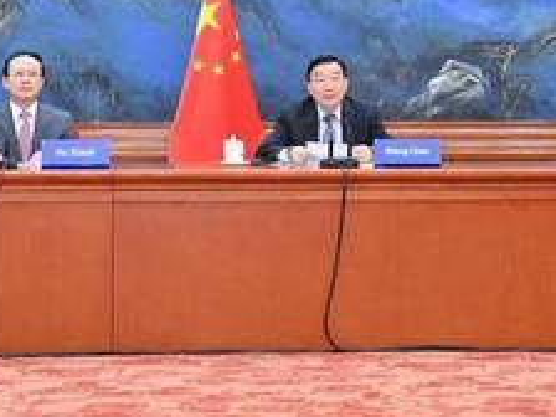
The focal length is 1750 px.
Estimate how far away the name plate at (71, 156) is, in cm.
640.6
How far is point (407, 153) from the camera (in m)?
6.512
